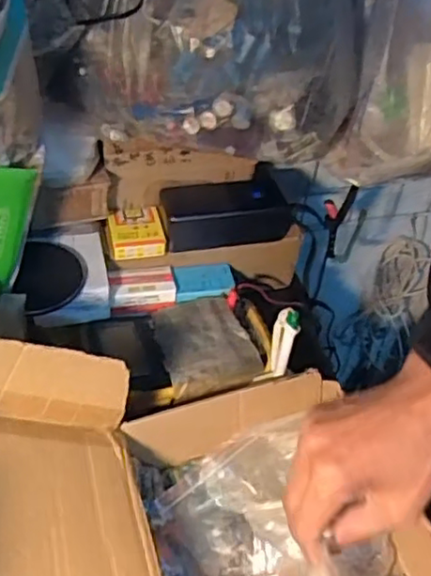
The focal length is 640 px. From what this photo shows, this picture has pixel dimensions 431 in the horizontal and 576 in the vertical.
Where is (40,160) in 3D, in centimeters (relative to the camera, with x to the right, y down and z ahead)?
(-13.9, -10.1, 49.5)

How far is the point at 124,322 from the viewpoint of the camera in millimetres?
643

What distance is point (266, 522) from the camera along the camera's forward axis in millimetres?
524

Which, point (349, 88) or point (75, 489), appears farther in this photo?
point (349, 88)

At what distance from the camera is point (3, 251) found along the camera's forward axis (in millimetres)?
528

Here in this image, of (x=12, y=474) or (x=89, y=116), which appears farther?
(x=89, y=116)

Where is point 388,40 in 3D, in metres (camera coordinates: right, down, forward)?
(0.141, -0.205, 0.534)

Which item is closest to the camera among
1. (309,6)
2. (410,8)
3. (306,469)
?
(306,469)

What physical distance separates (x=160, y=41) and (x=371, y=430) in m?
0.32

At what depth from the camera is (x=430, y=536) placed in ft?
1.55

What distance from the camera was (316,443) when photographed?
1.410 feet

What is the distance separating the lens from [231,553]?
0.52m

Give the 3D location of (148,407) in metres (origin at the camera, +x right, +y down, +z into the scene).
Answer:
(-0.064, 0.111, 0.606)

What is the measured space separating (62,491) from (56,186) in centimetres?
29.1

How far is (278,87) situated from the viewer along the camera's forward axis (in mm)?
495

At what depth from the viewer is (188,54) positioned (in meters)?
0.47

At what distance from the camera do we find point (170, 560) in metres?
0.51

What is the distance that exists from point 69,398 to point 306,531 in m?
0.19

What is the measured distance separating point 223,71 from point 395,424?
27.7 centimetres

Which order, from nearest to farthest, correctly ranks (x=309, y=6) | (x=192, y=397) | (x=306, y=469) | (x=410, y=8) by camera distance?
(x=306, y=469), (x=309, y=6), (x=410, y=8), (x=192, y=397)

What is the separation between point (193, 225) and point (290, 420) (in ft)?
0.70

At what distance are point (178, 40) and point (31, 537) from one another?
0.36 metres

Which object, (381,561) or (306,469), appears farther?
(381,561)
